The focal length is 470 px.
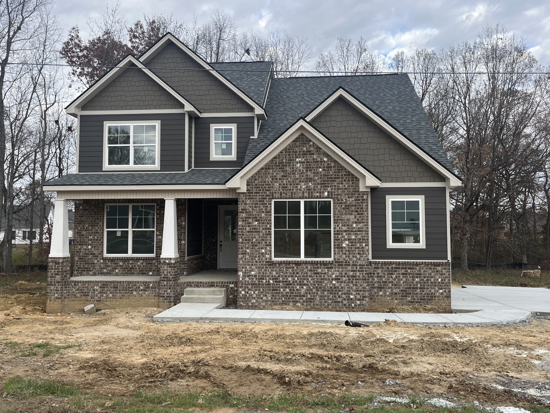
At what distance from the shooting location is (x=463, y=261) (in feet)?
84.5

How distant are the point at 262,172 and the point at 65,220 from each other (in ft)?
20.2

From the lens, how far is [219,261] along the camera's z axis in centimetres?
1613

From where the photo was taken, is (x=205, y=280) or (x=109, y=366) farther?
(x=205, y=280)

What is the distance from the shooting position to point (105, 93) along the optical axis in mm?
14812

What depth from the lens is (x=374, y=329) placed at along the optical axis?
32.9 ft

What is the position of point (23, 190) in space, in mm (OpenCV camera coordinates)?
(-15954, -1009, 30195)

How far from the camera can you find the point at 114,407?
5436mm

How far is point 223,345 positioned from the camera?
8.69 meters

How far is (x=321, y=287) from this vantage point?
41.1 ft

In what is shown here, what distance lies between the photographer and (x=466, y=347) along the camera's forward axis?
8.33 meters

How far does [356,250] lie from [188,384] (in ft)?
23.0

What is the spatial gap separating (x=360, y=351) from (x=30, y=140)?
27.0 meters

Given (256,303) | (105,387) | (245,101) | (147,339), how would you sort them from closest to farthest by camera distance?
(105,387) < (147,339) < (256,303) < (245,101)

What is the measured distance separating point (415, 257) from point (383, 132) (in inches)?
143

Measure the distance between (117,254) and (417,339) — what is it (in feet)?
31.5

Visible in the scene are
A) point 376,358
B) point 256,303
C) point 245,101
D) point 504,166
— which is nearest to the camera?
point 376,358

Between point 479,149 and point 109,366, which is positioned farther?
point 479,149

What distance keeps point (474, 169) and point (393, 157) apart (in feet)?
48.3

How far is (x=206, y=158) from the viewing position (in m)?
15.1

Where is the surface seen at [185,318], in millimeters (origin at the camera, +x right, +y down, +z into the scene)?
(-2101, 2623, 11104)

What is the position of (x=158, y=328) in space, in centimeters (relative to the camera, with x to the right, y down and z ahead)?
(-254, 267, 1041)

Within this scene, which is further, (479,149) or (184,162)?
(479,149)
